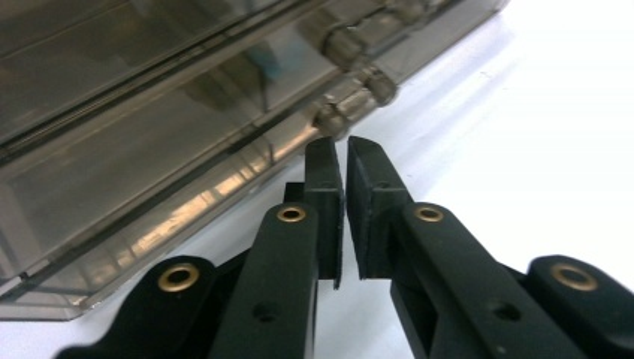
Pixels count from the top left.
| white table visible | YES |
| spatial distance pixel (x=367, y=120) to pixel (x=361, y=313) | 8.0 cm |
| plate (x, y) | not in view |
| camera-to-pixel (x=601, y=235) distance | 13.1 cm |
